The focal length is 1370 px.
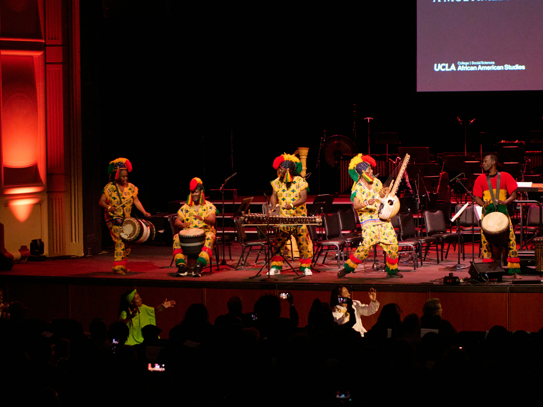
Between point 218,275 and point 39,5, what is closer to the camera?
point 218,275

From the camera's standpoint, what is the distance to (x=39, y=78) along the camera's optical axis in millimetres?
22684

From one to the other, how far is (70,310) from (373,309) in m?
4.67

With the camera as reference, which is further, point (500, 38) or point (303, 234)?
point (500, 38)

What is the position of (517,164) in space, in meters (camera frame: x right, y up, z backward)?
(4.72, 0.76, -26.22)

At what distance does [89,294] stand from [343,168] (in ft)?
43.6

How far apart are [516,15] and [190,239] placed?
10581 mm

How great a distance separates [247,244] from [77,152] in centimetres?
489

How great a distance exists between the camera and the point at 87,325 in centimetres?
1794

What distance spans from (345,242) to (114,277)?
330 cm

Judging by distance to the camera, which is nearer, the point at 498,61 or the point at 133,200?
the point at 133,200

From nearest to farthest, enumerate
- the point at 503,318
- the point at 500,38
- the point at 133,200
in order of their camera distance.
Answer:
the point at 503,318 < the point at 133,200 < the point at 500,38

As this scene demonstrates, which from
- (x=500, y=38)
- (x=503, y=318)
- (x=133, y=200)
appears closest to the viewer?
(x=503, y=318)

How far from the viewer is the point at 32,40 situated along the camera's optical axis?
2215 centimetres

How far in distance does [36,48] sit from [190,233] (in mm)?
5518

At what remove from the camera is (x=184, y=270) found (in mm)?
18587

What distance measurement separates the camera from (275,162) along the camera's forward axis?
62.4 feet

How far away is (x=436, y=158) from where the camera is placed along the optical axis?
34097mm

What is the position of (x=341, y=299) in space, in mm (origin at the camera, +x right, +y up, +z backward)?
(724, -982, -14073)

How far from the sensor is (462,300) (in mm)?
16094

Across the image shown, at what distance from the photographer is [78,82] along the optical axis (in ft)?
75.3

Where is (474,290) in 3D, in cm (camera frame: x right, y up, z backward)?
(238, -102, -1600)

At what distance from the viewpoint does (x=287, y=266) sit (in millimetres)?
20218
